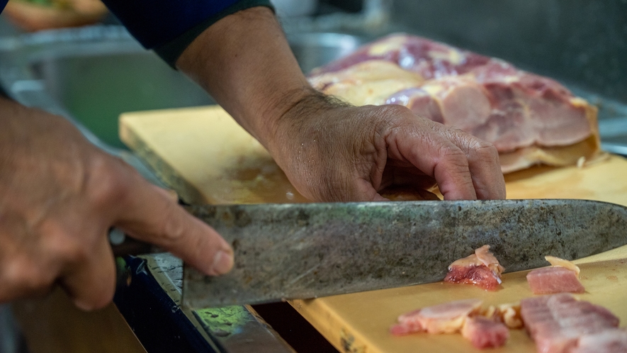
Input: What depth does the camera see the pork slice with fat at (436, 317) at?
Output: Around 52.7 cm
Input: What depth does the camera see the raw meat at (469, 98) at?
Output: Around 74.7 cm
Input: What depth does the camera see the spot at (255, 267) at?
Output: Around 53.8 cm
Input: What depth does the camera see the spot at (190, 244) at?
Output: Around 49.6 cm
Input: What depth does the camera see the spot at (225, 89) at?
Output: Around 70.9 cm
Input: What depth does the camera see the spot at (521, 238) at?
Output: Around 58.7 cm
